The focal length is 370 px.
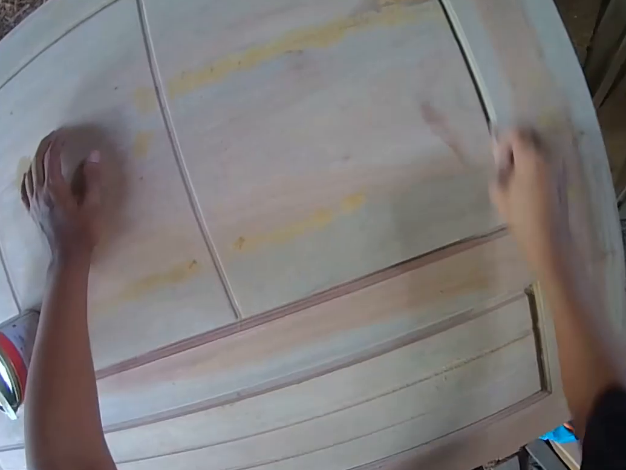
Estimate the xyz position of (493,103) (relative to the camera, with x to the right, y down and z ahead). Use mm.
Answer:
(206, -159, 379)

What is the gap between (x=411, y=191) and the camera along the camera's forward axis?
39.3 cm

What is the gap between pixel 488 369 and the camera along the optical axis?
1.371ft

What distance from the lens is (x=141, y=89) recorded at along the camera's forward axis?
0.380 meters

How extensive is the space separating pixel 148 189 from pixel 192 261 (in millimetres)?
97

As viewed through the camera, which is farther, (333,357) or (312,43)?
(333,357)

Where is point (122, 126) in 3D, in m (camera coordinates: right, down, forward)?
(-0.225, -0.129, 0.383)

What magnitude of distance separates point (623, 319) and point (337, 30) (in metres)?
0.555

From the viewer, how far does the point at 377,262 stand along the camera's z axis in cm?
40.4

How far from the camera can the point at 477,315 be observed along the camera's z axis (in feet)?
1.348

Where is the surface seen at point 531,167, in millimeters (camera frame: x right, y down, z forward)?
(211, -71, 316)

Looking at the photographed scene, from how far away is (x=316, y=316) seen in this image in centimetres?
41.1

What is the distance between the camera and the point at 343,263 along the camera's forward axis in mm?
406

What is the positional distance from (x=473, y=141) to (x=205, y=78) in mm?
309

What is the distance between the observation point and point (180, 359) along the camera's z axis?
41.3 cm

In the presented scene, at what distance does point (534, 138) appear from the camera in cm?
31.8

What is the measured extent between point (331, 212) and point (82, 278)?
29.2cm

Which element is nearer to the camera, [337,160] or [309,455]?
[337,160]

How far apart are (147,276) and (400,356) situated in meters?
0.317

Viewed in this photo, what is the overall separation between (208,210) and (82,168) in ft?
0.554
